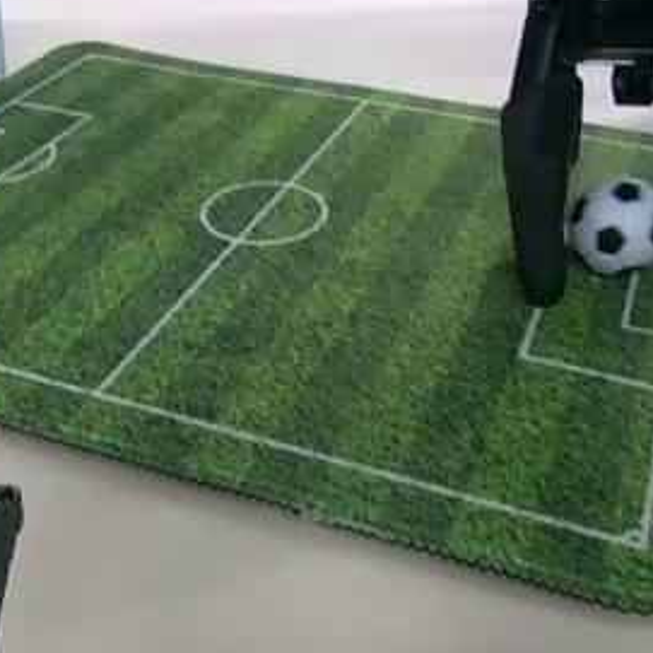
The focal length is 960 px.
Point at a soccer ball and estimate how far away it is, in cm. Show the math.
Position in the image: (618, 222)
Edge pixels: (612, 182), (627, 270)
Apparent size = sqrt((627 - 612)^2 + (270 - 182)^2) = 89 px
Real size ≈ 2.1 cm
Depth = focal length * real size / apparent size = 960 * 2.1 / 89 = 22.7 cm
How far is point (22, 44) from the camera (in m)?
0.351
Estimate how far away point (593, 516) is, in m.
0.162
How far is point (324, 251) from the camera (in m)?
0.233
